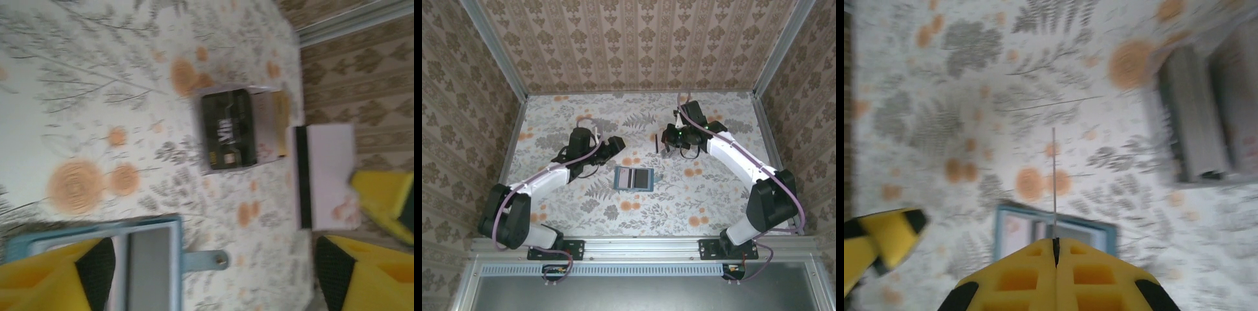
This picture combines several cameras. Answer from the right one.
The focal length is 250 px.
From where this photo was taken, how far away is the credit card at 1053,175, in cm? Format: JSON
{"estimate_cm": 28.2}
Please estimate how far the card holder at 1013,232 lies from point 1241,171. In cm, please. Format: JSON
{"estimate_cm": 23.7}
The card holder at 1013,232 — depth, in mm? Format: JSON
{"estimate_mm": 304}
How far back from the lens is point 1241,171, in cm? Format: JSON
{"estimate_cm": 15.2}
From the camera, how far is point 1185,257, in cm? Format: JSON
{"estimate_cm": 21.7}
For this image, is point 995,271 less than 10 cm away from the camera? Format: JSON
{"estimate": true}
